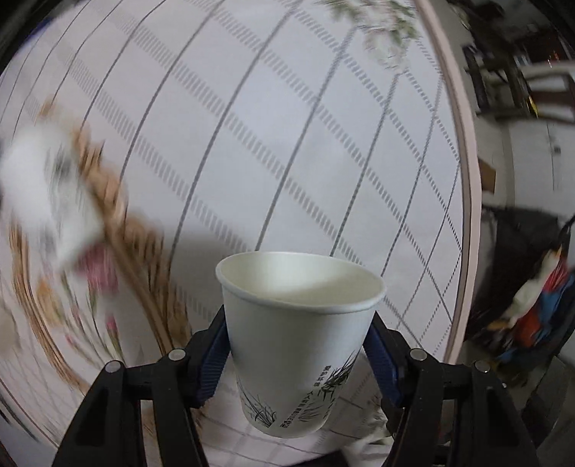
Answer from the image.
The cup at (300, 342) has a depth from the camera of 0.07 m.
The distance between the lens and pixel (173, 168) is 0.15 m.
As the crow flies, pixel (316, 157) to the cup at (300, 342) is 0.14 m.
As for pixel (368, 384) and pixel (357, 340), the farther away is pixel (368, 384).
The camera is separated from pixel (316, 157) by 0.17 m.
Checking pixel (471, 114) against pixel (295, 84), the farther from the camera turns out to be pixel (471, 114).
The distance separating pixel (219, 149) and pixel (295, 84) is roughly 0.08 m.
Seen from the camera, pixel (219, 149) lies at a depth of 0.15 m.
